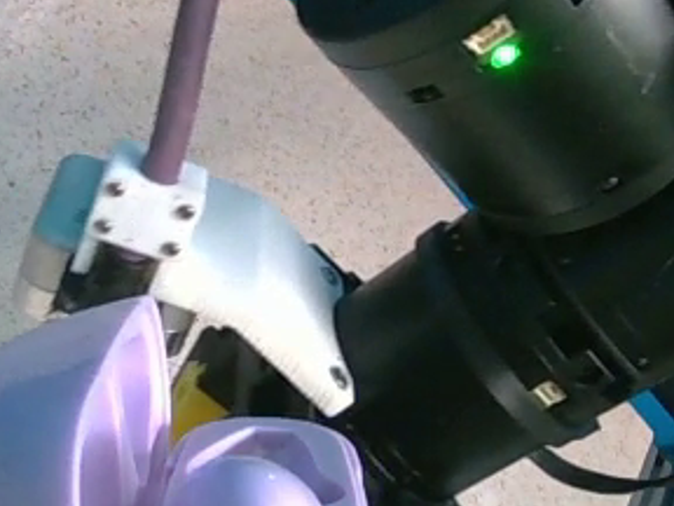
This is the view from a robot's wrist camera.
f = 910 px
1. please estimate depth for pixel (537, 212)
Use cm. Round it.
17 centimeters.
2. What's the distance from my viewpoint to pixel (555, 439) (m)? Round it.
0.21 meters.
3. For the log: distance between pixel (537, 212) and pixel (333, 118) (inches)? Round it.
20 inches.
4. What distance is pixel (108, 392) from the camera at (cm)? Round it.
7 centimeters.
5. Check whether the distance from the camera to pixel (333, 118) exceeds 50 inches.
No.
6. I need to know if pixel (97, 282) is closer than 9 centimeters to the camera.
No.
